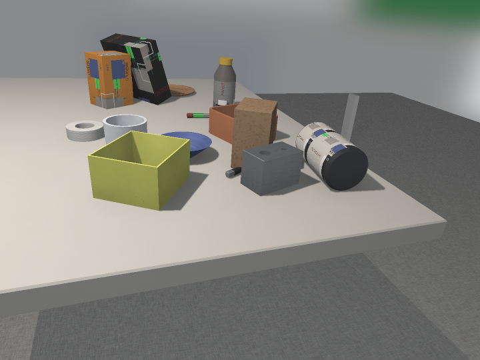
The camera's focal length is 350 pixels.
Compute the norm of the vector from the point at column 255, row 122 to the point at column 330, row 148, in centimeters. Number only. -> 11.2
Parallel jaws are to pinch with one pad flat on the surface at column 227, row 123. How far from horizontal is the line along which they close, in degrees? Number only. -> 0
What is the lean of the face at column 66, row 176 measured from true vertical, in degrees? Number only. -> 90
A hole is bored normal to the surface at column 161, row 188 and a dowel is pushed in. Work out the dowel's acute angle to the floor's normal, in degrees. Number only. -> 90
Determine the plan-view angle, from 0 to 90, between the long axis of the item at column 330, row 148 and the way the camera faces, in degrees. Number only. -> 14
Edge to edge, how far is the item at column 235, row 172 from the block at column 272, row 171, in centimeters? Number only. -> 2.0
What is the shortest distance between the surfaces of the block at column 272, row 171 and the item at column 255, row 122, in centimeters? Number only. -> 0.8
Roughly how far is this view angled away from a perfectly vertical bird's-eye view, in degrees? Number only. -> 64
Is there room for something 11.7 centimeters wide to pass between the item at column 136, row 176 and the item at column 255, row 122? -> nope
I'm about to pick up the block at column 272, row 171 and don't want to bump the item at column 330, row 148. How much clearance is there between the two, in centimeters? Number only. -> 2.3
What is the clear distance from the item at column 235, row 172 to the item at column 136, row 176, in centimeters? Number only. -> 5.2
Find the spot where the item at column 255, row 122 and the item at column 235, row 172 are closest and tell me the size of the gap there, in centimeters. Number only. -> 0.8
